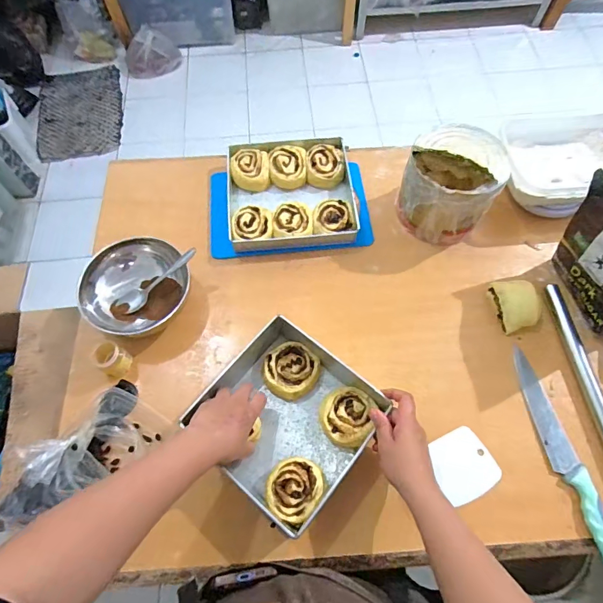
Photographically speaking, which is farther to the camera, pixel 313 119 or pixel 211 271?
pixel 313 119

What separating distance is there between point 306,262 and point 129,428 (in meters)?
0.378

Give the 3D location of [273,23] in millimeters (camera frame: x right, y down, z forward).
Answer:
(-140, -1380, 1997)

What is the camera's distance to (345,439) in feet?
1.811

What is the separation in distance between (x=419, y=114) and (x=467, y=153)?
4.610ft

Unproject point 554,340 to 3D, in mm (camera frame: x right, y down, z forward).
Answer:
(395, 62, 627)

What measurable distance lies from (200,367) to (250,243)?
0.226 meters

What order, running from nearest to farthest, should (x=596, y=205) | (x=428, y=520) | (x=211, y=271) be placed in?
(x=428, y=520), (x=596, y=205), (x=211, y=271)

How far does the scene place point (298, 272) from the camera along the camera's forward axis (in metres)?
0.693

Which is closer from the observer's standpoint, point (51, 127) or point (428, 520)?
point (428, 520)

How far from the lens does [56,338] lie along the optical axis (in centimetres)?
68.5

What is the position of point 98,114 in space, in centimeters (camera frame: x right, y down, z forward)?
(-93.7, -86.3, 185.5)

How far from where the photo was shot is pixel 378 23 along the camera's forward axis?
76.62 inches

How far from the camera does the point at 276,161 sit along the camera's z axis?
76.1cm

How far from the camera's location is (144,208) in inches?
28.63

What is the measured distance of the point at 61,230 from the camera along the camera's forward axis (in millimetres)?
1628

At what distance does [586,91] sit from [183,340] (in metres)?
2.398

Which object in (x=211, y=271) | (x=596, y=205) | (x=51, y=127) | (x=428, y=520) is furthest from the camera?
(x=51, y=127)

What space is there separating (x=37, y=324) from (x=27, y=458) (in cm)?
25.9

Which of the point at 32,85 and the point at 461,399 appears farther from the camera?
the point at 32,85

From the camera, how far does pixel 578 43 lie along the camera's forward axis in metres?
1.967

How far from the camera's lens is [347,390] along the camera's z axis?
22.56 inches

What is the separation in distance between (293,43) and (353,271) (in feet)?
5.815
